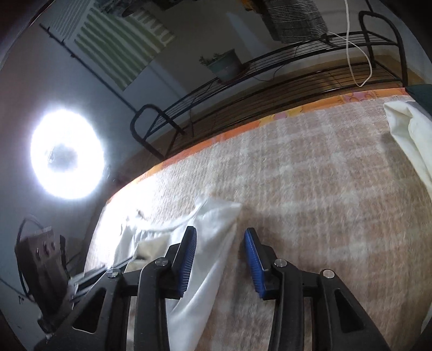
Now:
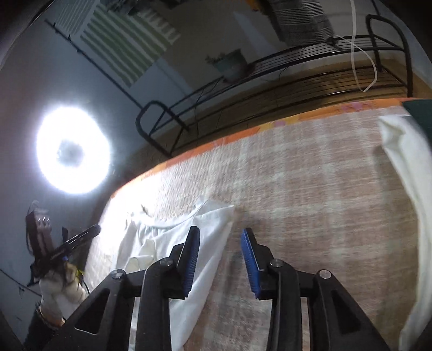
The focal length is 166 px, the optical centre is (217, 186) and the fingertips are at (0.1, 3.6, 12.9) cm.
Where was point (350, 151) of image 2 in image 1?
[358, 139]
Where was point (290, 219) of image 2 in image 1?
[303, 214]
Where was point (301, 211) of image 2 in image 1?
[313, 204]
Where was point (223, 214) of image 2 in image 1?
[226, 213]
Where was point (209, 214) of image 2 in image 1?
[210, 213]
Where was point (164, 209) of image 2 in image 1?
[160, 212]
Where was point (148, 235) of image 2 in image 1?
[144, 239]
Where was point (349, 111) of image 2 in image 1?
[353, 100]
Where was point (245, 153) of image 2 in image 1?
[246, 147]
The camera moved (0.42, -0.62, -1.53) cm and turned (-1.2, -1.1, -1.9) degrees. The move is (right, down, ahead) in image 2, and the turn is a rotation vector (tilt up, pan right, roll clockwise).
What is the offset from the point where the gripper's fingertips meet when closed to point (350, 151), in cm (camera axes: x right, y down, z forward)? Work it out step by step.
Same point in image 1: (358, 139)
Lens distortion: too large to triangulate
Estimated depth ≈ 11.1 cm
Right of the camera ≈ 11.9 cm
Down from the camera ≈ -3.2 cm
Offset = (right, down, depth) - fingertips = (11.9, -3.2, 11.1) - (0.1, 3.6, 12.9) = (11.8, -6.8, -1.8) cm
Is that point where the fingertips would close? no
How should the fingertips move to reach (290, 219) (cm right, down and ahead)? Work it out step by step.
Same point in image 1: (303, 214)
Lens distortion: too large to triangulate
Estimated depth ≈ 11.8 cm
Right of the camera ≈ 5.7 cm
Down from the camera ≈ 2.5 cm
Offset = (right, down, depth) - fingertips = (5.7, 2.5, 11.8) - (0.1, 3.6, 12.9) = (5.6, -1.1, -1.1) cm
Is that point where the fingertips would close? no
